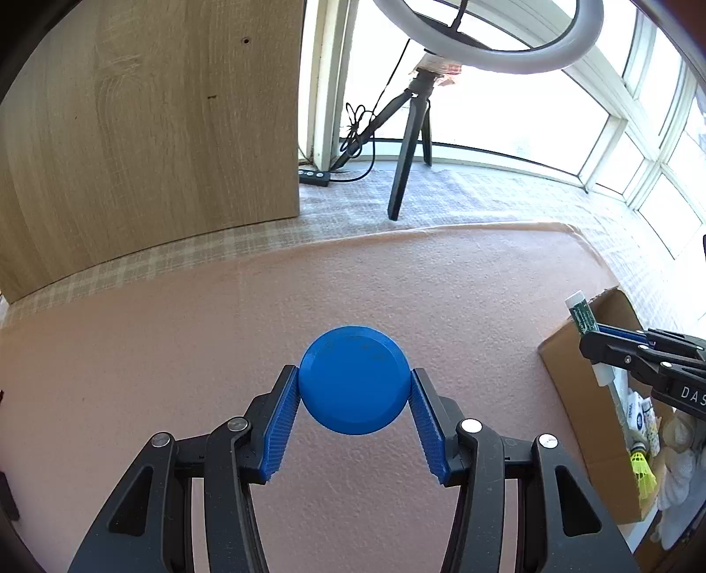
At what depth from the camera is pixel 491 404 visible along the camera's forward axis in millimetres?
183

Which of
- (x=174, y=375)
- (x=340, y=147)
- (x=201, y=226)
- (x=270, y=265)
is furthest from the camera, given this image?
(x=340, y=147)

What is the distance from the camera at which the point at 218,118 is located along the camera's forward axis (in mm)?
192

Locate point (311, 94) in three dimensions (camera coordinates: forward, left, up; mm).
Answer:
(278, 57, 272)

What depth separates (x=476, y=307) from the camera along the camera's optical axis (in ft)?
0.775

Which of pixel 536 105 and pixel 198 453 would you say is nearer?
pixel 198 453

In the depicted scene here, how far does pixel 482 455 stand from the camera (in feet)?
0.192

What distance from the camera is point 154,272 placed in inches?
8.32

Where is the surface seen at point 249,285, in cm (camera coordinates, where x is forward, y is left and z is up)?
(21.8, 8.9, 1.3)

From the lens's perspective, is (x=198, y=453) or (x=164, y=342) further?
(x=164, y=342)

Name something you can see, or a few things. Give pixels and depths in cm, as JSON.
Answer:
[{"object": "pink fleece blanket", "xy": [221, 335], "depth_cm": 18.7}]

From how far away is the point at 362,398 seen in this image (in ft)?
0.350

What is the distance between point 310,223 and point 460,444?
0.831 feet

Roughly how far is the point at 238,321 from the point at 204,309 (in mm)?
34

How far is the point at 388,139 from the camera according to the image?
407 millimetres

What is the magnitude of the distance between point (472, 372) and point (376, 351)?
0.124m

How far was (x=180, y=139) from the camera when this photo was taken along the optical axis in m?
0.189

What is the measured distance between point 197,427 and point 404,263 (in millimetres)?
223
